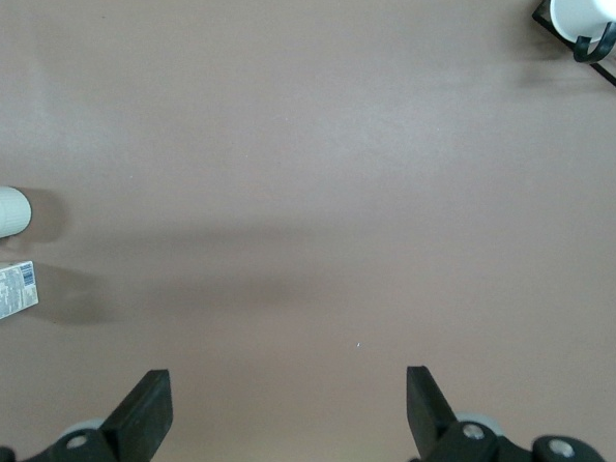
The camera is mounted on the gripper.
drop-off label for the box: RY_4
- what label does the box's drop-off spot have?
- The box's drop-off spot is labelled RY_4.
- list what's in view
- A white mug with a black handle by a black bar or edge, a white rounded object, a pale printed box and two dark gripper fingers over a plain beige-grey surface.
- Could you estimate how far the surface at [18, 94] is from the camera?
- 60.7 cm
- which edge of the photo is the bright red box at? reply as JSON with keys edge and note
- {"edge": "left", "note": "the box there is whitish with printing, not bright red"}
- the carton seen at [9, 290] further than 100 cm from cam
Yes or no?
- no
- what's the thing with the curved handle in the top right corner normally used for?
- holding drinks
